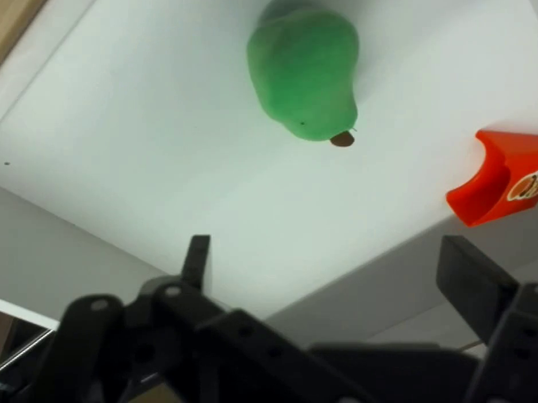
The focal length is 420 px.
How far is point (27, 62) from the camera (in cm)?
17.7
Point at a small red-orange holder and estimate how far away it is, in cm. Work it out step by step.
Pixel: (520, 174)
Edges: (485, 223), (528, 134)
Size in the image = √((528 - 485)² + (223 - 134)²) = 99 px
Actual size ≈ 7.6 cm
Depth = focal length × actual size / size in the image = 420 × 7.6 / 99 = 32.2 cm
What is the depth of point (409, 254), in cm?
42.4
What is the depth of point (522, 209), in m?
0.354
